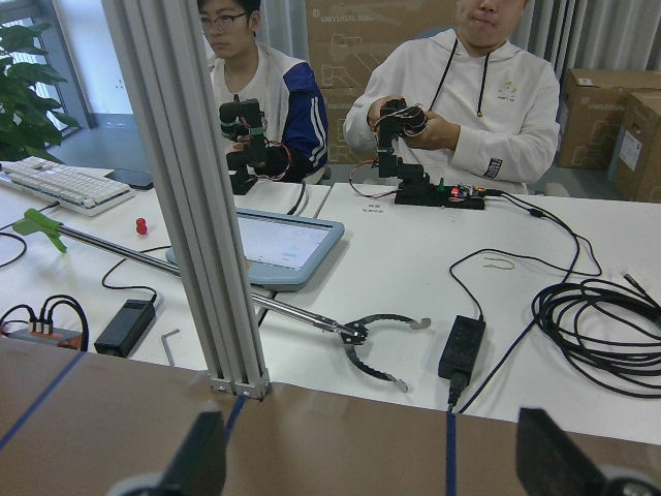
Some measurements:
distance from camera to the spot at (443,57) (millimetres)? ~1337 mm
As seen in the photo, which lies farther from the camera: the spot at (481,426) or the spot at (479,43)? the spot at (479,43)
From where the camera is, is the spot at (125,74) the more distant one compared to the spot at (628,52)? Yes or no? no
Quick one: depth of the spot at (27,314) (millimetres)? ~781 mm
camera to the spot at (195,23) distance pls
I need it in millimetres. ~353 mm
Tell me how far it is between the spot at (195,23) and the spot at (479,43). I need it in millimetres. ~1112 mm
